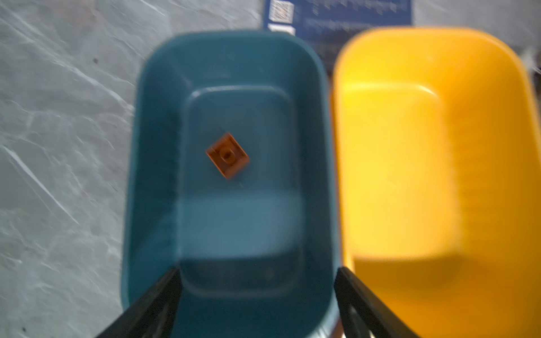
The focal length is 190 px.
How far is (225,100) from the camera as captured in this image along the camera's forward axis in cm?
22.5

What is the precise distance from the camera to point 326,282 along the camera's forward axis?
152mm

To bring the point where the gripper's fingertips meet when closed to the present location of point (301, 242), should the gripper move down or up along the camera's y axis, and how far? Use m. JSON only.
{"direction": "down", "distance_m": 0.023}

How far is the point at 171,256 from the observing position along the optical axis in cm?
19.0

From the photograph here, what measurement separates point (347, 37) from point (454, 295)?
0.943 feet

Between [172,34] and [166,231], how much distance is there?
234 mm

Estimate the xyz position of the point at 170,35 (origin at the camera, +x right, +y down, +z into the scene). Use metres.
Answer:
(-0.123, -0.166, 0.249)

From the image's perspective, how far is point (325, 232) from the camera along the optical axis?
155mm

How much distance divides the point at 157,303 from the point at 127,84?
0.848 feet

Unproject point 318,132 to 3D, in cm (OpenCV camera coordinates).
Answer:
(5.0, -3.2, 17.2)

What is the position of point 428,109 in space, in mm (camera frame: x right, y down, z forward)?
(195, -66, 221)

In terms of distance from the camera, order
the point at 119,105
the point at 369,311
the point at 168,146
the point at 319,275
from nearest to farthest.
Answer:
1. the point at 369,311
2. the point at 319,275
3. the point at 168,146
4. the point at 119,105

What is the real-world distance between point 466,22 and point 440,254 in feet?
0.914

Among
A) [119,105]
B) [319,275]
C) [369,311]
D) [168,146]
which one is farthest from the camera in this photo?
[119,105]

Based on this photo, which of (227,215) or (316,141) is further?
(227,215)

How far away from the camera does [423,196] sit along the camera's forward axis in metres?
0.206

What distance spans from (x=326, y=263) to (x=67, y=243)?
0.275 meters

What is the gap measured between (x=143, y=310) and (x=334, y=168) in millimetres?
138

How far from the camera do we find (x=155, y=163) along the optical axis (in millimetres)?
177

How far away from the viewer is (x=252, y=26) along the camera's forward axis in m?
0.248

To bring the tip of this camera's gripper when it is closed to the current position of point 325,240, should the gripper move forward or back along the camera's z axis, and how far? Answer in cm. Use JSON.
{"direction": "forward", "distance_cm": 6.0}

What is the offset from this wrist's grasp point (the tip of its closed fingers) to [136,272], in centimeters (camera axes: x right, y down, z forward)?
(-10.0, 2.5, 5.3)

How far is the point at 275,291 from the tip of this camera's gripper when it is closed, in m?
0.121

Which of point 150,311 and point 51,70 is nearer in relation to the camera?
point 150,311

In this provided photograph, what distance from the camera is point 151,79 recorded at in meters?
0.173

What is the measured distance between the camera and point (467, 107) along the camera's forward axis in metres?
0.204
